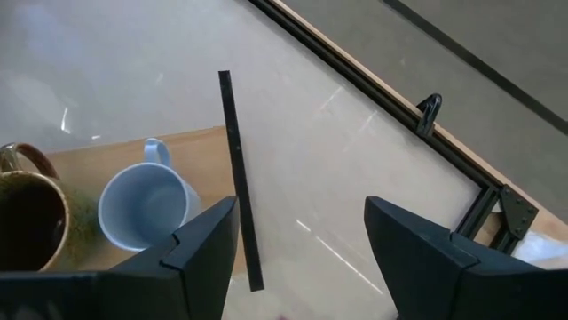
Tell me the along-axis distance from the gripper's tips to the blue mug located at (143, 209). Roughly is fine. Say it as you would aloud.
Two hundred nineteen millimetres.

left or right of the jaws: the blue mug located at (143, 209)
Left.

